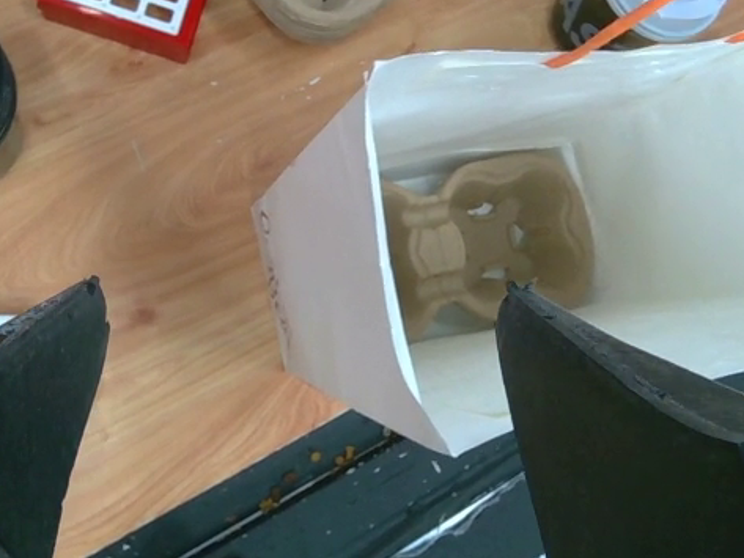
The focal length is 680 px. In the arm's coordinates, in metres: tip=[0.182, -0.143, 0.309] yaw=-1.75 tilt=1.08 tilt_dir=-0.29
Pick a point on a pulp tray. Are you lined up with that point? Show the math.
Pulp tray: pixel (486, 241)
Where the gripper would land, going straight down: (210, 322)
Offset right in the picture ~ 0.192 m
Offset up in the picture ~ 0.060 m
Picture right, in the arm's axes = (cos(yaw), sin(yaw)) = (cos(-1.75), sin(-1.75)) = (-0.178, -0.984)
Picture up, in the arm's axes = (-sin(yaw), cos(yaw)) = (0.984, -0.178)
Move = offset right * picture right + offset up * picture up = 0.192 * (-0.178, -0.984) + 0.060 * (0.984, -0.178) = (0.025, -0.200) m
New position = tip + move = (0.182, -0.143) + (0.025, -0.200) = (0.207, -0.343) m
Distance to move = sqrt(0.025**2 + (-0.200)**2) = 0.202 m
Lined up (within 0.02 m)? 0.202 >= 0.02, so no
